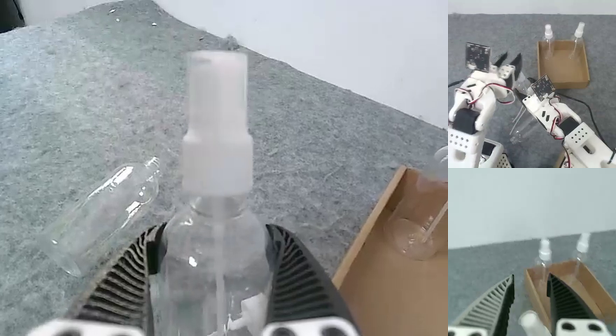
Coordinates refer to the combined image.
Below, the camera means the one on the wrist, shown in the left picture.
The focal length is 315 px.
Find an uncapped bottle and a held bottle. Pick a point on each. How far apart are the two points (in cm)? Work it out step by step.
Uncapped bottle: at (105, 213), depth ≈ 26.8 cm
Held bottle: at (189, 262), depth ≈ 10.9 cm
Offset in the image plane ≈ 9.2 cm
Depth offset = 26.8 − 10.9 = 15.9 cm
Distance = √(offset in the image plane² + depth offset²) = √(9.2² + 15.9²) = 18.4 cm
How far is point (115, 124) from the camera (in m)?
0.35
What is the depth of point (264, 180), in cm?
30.7
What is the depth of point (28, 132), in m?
0.33
